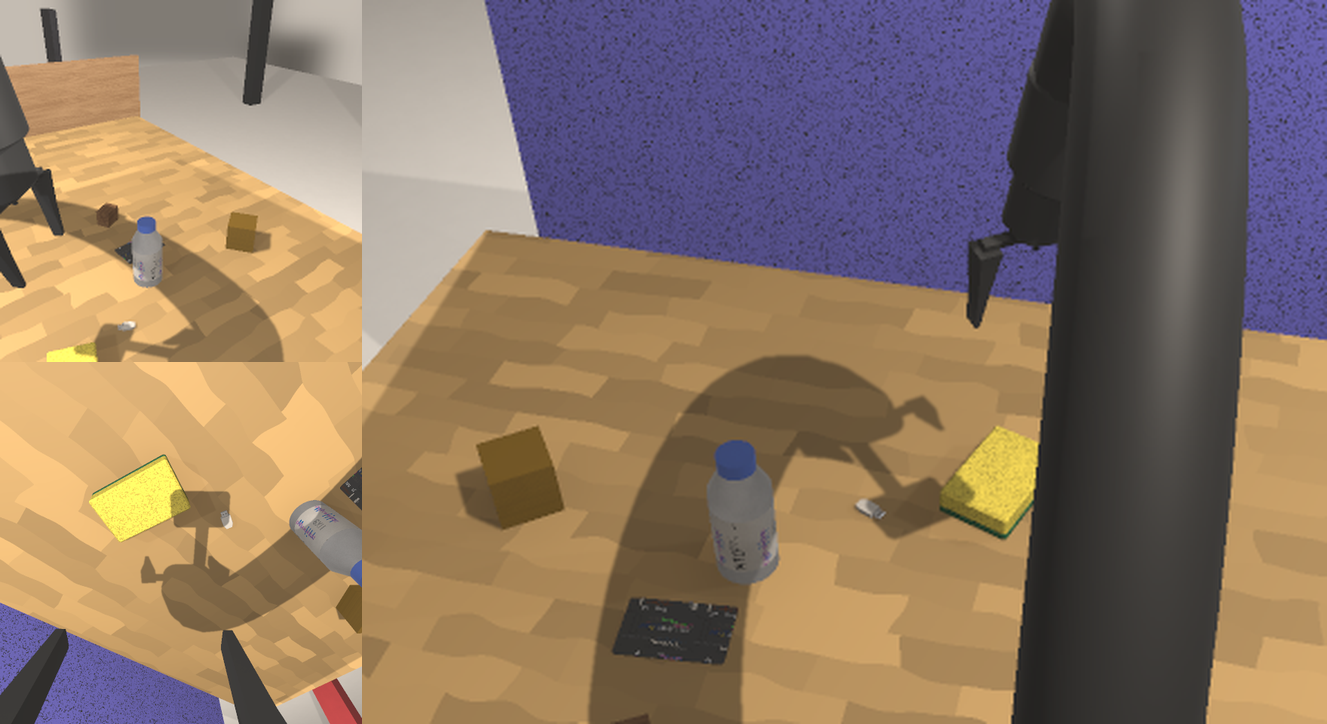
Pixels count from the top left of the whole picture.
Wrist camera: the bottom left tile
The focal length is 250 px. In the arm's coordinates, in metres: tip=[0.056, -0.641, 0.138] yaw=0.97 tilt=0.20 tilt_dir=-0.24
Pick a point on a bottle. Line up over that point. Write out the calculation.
Bottle: at (340, 544)
Spot straight below the gripper: (146, 492)
Error right in the picture ≈ 0.192 m
Error up in the picture ≈ -0.033 m
Picture right, in the arm's axes = (cos(yaw), sin(yaw)) = (cos(0.97), sin(0.97)) = (0.565, 0.825)
Picture up, in the arm's axes = (-sin(yaw), cos(yaw)) = (-0.825, 0.565)
Move = error right * picture right + error up * picture up = 0.192 * (0.565, 0.825) + (-0.033) * (-0.825, 0.565) = (0.136, 0.140) m
Goal = tip + move = (0.056, -0.641) + (0.136, 0.140) = (0.192, -0.501) m
Distance to move = sqrt(0.136^2 + 0.140^2) = 0.195 m
Lined up already (within 0.02 m)? 0.195 >= 0.02, so no
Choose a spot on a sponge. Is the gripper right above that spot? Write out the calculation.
Sponge: at (140, 499)
Spot straight below the gripper: (146, 492)
Error right in the picture ≈ -0.007 m
Error up in the picture ≈ -0.008 m
Picture right, in the arm's axes = (cos(yaw), sin(yaw)) = (cos(0.97), sin(0.97)) = (0.565, 0.825)
Picture up, in the arm's axes = (-sin(yaw), cos(yaw)) = (-0.825, 0.565)
Move = error right * picture right + error up * picture up = -0.007 * (0.565, 0.825) + (-0.008) * (-0.825, 0.565) = (0.003, -0.010) m
Goal = tip + move = (0.056, -0.641) + (0.003, -0.010) = (0.059, -0.651) m
Distance to move = sqrt(0.003^2 + (-0.010)^2) = 0.010 m
Lined up (within 0.02 m)? 0.010 < 0.02, so yes
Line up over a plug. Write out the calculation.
Plug: at (226, 519)
Spot straight below the gripper: (146, 492)
Error right in the picture ≈ 0.099 m
Error up in the picture ≈ -0.046 m
Picture right, in the arm's axes = (cos(yaw), sin(yaw)) = (cos(0.97), sin(0.97)) = (0.565, 0.825)
Picture up, in the arm's axes = (-sin(yaw), cos(yaw)) = (-0.825, 0.565)
Move = error right * picture right + error up * picture up = 0.099 * (0.565, 0.825) + (-0.046) * (-0.825, 0.565) = (0.094, 0.056) m
Goal = tip + move = (0.056, -0.641) + (0.094, 0.056) = (0.150, -0.585) m
Distance to move = sqrt(0.094^2 + 0.056^2) = 0.109 m
Lined up already (within 0.02 m)? 0.109 >= 0.02, so no
